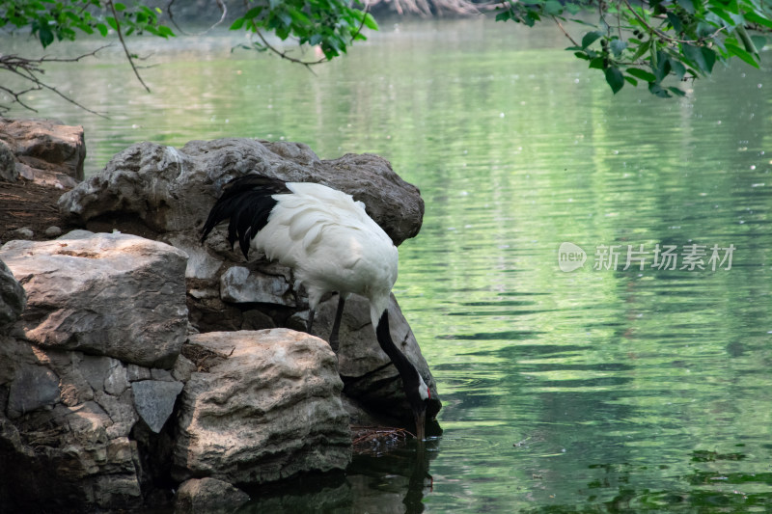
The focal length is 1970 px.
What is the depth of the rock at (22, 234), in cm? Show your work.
Edge pixels: (11, 233), (34, 233)
Real size ≈ 16.5 cm
Apparent size = 34 - 11 = 23 px
Distance = focal length · real size / apparent size = 1970 · 16.5 / 23 = 1413.3 cm
